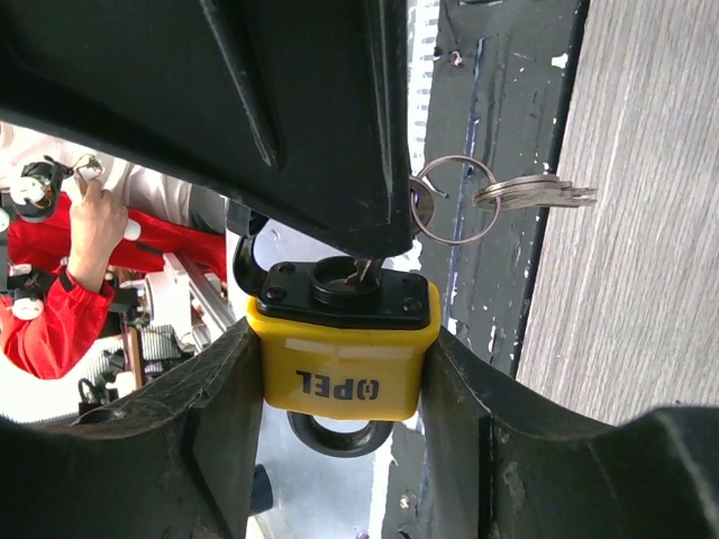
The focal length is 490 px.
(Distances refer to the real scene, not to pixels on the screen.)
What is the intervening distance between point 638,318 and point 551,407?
0.18m

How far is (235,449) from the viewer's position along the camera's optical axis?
3.84 inches

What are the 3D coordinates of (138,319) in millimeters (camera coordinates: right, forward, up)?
(-448, 977, -101)

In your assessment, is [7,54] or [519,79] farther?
[519,79]

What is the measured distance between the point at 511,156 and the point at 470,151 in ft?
0.11

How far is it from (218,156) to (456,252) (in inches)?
10.32

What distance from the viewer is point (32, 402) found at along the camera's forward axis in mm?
3016

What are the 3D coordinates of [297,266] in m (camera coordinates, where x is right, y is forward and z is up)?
(-0.017, 0.128, 0.001)

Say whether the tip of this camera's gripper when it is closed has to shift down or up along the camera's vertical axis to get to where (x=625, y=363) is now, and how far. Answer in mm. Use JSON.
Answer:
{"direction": "down", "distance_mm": 29}

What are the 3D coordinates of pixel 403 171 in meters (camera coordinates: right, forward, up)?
(0.008, 0.090, 0.018)

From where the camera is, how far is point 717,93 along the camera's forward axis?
191 mm

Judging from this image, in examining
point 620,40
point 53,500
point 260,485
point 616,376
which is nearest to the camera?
point 53,500

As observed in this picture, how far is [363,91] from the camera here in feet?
0.25

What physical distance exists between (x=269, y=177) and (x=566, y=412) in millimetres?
64

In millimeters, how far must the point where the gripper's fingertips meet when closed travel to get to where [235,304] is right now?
653

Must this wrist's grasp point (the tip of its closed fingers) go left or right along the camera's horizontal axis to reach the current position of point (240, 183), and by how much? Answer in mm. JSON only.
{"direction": "left", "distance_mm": 17}

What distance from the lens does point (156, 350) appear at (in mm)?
3301

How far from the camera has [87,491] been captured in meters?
0.05

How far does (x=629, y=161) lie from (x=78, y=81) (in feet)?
0.74

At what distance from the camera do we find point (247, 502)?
112 millimetres

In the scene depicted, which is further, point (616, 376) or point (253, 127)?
point (616, 376)

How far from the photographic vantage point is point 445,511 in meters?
0.10

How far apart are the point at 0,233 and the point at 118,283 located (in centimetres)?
21.8

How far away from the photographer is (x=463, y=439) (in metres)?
0.08

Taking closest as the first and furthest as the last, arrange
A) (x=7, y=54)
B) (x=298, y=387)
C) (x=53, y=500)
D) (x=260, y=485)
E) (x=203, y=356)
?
(x=53, y=500) → (x=7, y=54) → (x=203, y=356) → (x=298, y=387) → (x=260, y=485)

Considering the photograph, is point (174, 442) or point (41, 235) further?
point (41, 235)

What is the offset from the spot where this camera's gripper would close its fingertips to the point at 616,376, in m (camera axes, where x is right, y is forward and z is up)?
(0.133, 0.093, -0.036)
